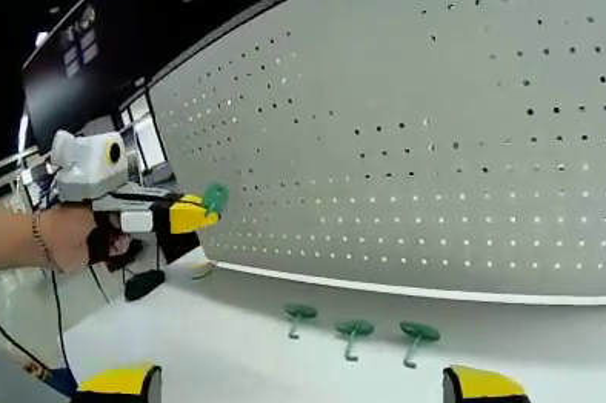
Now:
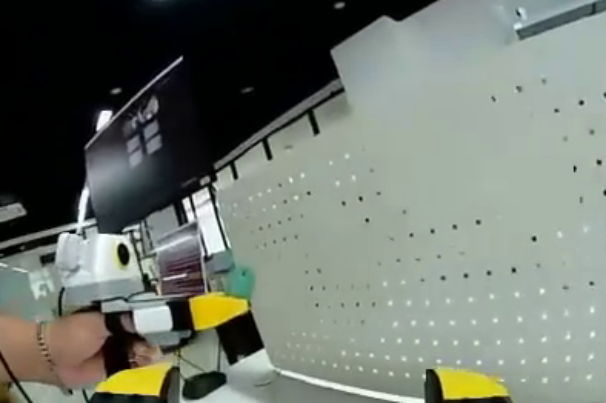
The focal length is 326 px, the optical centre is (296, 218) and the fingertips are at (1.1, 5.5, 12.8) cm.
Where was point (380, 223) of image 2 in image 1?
[311, 124]
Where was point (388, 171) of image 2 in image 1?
[316, 68]
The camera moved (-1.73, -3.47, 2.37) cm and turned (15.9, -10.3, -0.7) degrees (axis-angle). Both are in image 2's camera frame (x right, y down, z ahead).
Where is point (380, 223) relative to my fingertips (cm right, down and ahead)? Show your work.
Same point in image 1: (311, 124)
Lens distortion: too large to triangulate
Estimated depth ≈ 35.5 cm
Right of the camera ≈ 9.4 cm
Down from the camera ≈ 0.6 cm
From the fingertips = (right, down, depth) - fingertips = (9.4, 0.6, 35.5) - (1.1, 5.5, 12.8) = (8.3, -4.9, 22.7) cm
Would closing now pinch that exact spot? no
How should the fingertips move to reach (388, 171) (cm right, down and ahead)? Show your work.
Same point in image 1: (316, 68)
Lens distortion: too large to triangulate
Estimated depth ≈ 33.4 cm
Right of the camera ≈ 9.7 cm
Down from the camera ≈ -5.0 cm
From the fingertips = (right, down, depth) - fingertips = (9.7, -5.0, 33.4) - (1.1, 5.5, 12.8) = (8.6, -10.5, 20.6) cm
Would closing now pinch that exact spot? no
